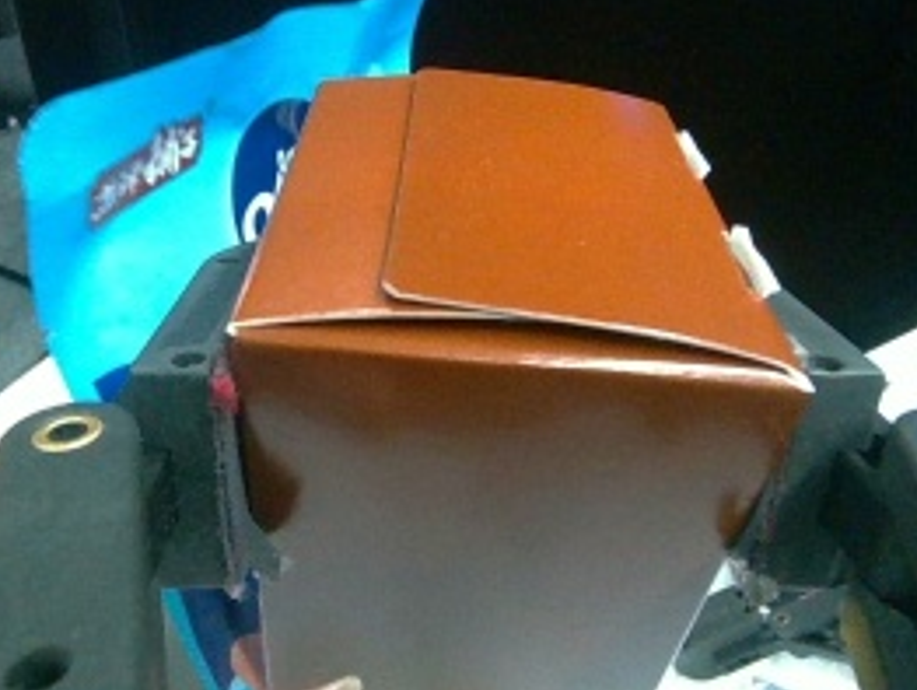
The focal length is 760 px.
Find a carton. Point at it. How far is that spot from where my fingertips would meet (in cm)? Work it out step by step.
Where the fingertips would meet: at (468, 317), depth ≈ 11.2 cm
Carton: at (526, 387), depth ≈ 7.0 cm
Ahead = object depth - fingertip depth = 7.0 - 11.2 = -4.2 cm
Right of the fingertips ≈ 0.1 cm
Down from the fingertips ≈ 0.4 cm
Total distance = sqrt(ahead^2 + right^2 + down^2) = sqrt((-4.2)^2 + 0.1^2 + 0.4^2) = 4.2 cm
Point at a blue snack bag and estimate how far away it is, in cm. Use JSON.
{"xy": [155, 159], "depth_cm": 15.3}
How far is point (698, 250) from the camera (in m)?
0.085
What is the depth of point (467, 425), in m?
0.073
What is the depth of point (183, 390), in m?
0.073
